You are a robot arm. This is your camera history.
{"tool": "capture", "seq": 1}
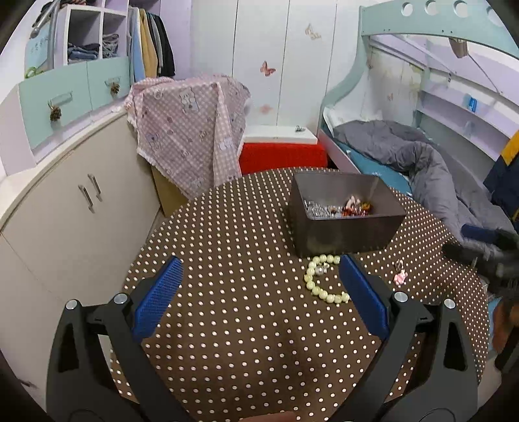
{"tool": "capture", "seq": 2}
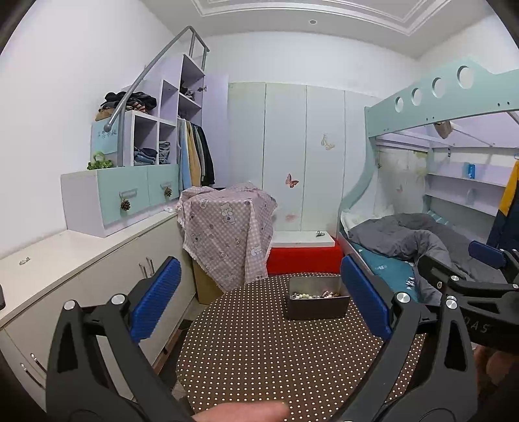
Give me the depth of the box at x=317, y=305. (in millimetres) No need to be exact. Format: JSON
{"answer_mm": 383}

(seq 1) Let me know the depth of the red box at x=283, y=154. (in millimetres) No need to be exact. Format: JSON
{"answer_mm": 1431}

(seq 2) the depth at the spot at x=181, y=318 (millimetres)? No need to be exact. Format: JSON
{"answer_mm": 1107}

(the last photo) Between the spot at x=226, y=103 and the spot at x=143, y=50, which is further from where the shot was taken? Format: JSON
{"answer": "spot at x=226, y=103"}

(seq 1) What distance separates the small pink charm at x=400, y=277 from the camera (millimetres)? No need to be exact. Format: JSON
{"answer_mm": 198}

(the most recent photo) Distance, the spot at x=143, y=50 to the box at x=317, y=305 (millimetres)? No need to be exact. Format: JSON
{"answer_mm": 1968}

